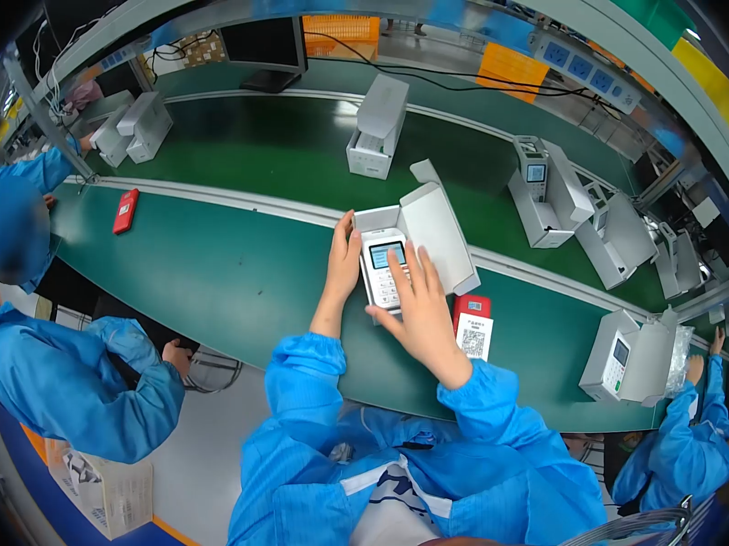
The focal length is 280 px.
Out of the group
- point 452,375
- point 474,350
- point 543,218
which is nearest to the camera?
point 452,375

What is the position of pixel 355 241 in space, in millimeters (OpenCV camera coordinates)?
(-14, -51, 448)

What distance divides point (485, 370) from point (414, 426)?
0.649 ft

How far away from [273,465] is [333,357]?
0.591ft

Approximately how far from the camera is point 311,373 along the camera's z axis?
1.260 feet

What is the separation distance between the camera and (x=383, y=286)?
427mm

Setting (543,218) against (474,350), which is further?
(543,218)

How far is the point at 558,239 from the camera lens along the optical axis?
50.2cm

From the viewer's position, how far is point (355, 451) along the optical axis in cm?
46.1

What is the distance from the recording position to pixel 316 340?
15.56 inches

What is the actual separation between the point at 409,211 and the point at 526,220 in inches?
11.92

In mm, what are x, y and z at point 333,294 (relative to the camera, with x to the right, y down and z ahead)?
(-47, 32, 424)

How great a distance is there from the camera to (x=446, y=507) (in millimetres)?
167

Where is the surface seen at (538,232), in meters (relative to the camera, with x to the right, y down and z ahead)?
(0.363, -0.088, 0.501)

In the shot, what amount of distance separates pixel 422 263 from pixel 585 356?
45.6 cm

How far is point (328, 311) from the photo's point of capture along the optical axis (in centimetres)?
42.1

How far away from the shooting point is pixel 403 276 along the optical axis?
0.361 metres

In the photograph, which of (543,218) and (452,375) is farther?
(543,218)

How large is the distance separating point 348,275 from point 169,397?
46.1 centimetres

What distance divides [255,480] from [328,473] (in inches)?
4.02

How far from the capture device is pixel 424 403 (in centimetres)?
45.4

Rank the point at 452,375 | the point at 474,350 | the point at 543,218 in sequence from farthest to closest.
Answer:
the point at 543,218, the point at 474,350, the point at 452,375
